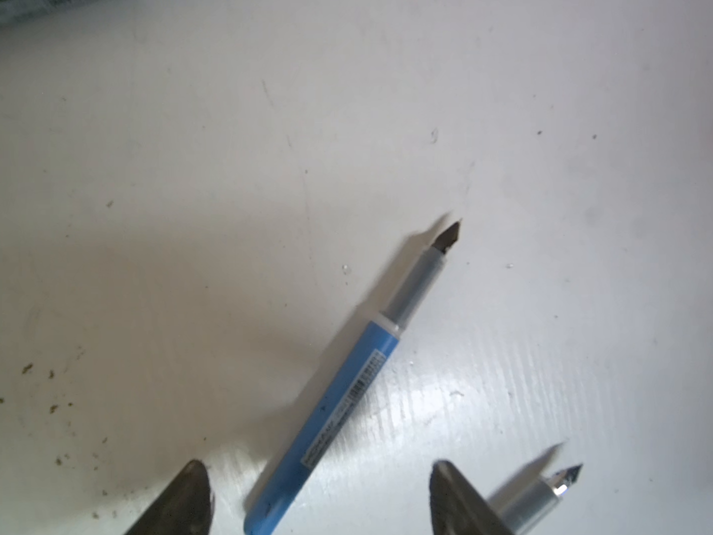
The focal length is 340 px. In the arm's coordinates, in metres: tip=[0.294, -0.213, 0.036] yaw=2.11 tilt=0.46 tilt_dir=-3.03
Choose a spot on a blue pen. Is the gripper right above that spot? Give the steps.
Blue pen: at (374, 347)
Where the gripper would land: (307, 449)
Offset right in the picture ≈ 0.022 m
Offset up in the picture ≈ 0.032 m
Picture right, in the arm's axes = (cos(yaw), sin(yaw)) = (cos(2.11), sin(2.11)) = (-0.513, 0.858)
Picture up, in the arm's axes = (-sin(yaw), cos(yaw)) = (-0.858, -0.513)
Move = offset right · picture right + offset up · picture up = 0.022 · (-0.513, 0.858) + 0.032 · (-0.858, -0.513) = (-0.039, 0.002) m
Target = tip + move = (0.294, -0.213) + (-0.039, 0.002) = (0.255, -0.211) m
Distance to move = √((-0.039)² + 0.002²) = 0.039 m
Lined up (within 0.02 m)? 0.039 ≥ 0.02, so no
